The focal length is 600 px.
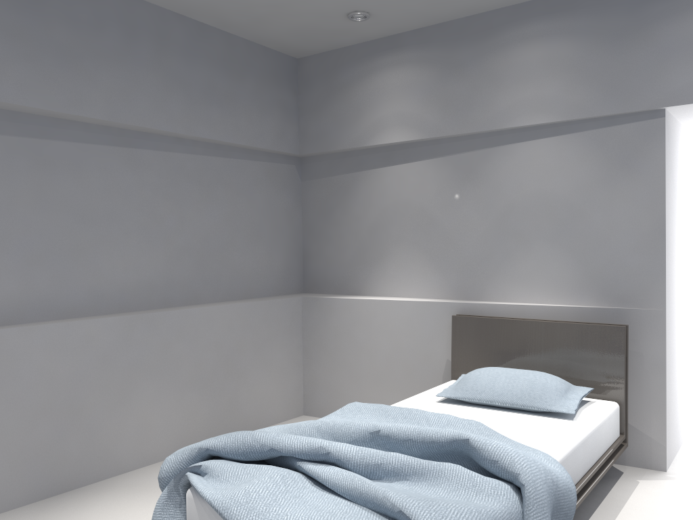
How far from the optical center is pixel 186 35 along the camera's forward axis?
12.5 ft

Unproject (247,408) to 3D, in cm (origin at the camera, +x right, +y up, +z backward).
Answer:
(-68, -102, -413)

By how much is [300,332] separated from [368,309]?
607mm

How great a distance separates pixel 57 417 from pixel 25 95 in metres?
1.65

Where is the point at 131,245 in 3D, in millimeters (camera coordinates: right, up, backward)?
(-1299, 88, -3628)

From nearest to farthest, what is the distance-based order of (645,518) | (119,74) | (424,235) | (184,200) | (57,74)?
(645,518) < (57,74) < (119,74) < (184,200) < (424,235)

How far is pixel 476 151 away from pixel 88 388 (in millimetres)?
2747

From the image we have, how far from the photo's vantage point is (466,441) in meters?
2.12

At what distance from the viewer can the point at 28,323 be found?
3.14m

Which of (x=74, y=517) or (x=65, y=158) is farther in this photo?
(x=65, y=158)

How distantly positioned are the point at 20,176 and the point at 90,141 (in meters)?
0.45

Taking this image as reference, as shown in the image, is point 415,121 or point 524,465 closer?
point 524,465

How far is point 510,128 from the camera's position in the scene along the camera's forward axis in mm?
3791

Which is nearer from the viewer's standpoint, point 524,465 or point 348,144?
point 524,465

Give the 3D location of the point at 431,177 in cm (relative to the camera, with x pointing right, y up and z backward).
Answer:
(59, 57, -415)

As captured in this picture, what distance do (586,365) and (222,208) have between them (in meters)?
2.55

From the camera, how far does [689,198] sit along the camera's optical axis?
399cm

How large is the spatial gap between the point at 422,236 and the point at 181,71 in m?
1.92

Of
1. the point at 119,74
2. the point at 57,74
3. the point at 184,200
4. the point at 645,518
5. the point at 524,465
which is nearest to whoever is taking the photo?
the point at 524,465

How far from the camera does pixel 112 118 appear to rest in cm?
338

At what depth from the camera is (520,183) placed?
12.4ft

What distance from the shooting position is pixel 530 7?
12.0ft

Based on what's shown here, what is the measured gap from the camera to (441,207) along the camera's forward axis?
4.11 metres
